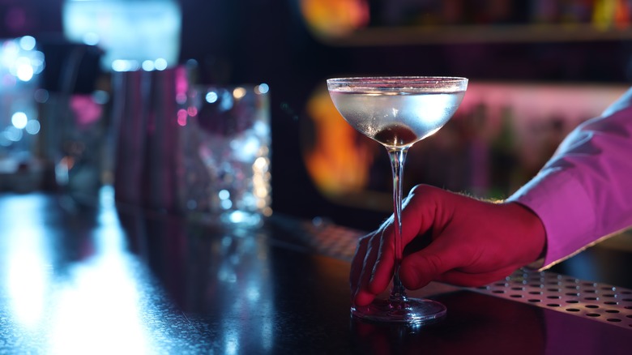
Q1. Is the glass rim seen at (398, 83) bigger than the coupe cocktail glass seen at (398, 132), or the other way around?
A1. the coupe cocktail glass

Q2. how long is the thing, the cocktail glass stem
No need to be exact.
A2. 11 cm

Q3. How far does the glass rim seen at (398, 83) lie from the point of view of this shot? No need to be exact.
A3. 86 cm

